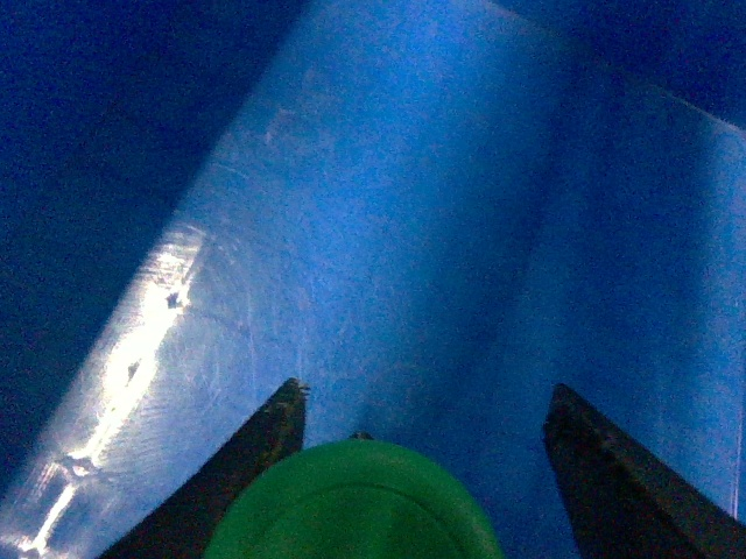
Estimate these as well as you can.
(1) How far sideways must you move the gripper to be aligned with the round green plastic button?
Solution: Probably 1.2 cm left.
